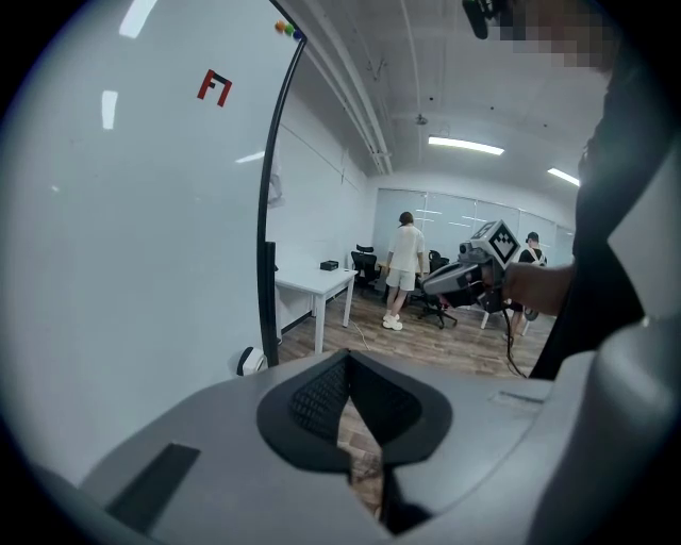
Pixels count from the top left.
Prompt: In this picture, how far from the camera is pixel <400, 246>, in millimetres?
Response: 2130 mm

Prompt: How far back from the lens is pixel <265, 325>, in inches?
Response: 13.7 in

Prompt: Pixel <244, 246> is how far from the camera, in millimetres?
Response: 268 mm

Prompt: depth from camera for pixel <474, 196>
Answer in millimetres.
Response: 2796 mm

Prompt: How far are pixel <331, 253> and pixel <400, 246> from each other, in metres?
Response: 1.087 m

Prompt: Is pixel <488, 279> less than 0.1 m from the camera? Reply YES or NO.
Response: NO

